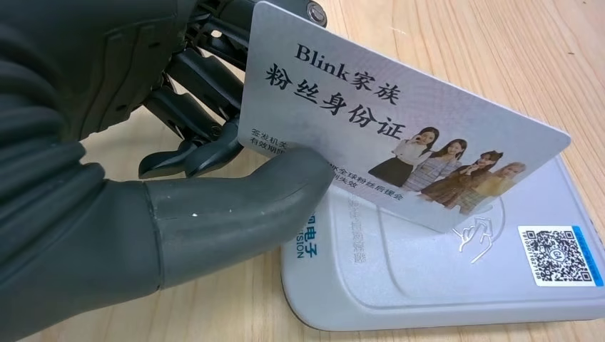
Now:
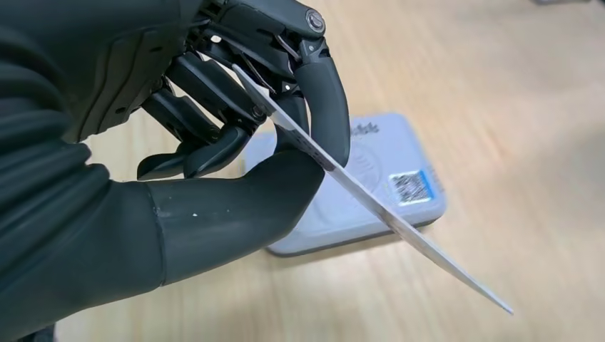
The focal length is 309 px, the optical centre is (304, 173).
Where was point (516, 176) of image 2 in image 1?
out of view
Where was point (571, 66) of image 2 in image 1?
out of view
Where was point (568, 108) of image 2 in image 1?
out of view
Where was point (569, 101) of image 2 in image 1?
out of view
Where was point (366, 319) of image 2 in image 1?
out of view
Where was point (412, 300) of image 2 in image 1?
out of view
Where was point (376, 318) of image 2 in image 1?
out of view
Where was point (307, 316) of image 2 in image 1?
out of view
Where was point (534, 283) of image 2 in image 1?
out of view
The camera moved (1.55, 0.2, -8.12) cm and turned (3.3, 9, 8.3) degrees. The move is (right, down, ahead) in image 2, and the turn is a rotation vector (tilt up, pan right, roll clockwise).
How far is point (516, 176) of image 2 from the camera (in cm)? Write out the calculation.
Match in image 1: out of view, so can't triangulate
Estimated depth: about 22.7 cm
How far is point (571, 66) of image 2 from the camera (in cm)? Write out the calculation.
Match in image 1: out of view, so can't triangulate
Estimated depth: about 29.6 cm
